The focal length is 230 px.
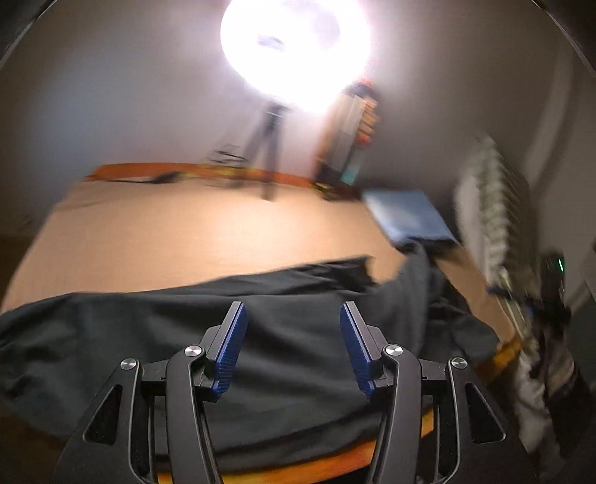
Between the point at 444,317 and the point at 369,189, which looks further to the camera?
the point at 369,189

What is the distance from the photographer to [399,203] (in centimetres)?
53.8

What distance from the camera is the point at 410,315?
11.51 inches

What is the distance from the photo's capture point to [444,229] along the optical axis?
0.481 m

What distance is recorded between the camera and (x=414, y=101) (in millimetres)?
447

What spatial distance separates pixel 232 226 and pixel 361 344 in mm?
295

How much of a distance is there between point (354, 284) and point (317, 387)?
155mm

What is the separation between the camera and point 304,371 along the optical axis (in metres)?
0.209

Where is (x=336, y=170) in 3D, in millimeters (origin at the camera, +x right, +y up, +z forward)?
(92, 166, 469)

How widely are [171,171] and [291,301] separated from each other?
383 mm

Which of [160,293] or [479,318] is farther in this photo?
[479,318]

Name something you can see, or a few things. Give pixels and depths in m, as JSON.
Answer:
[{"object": "tan bed cover", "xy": [186, 231], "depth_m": 0.307}]

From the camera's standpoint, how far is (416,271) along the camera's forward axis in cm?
38.6

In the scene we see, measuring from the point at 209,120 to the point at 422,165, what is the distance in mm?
603

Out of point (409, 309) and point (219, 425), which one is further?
point (409, 309)

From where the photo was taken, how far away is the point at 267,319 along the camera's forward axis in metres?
0.239

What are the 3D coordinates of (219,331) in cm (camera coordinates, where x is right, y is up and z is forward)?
(-3.2, -3.6, 9.0)

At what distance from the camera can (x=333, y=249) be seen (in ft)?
1.213
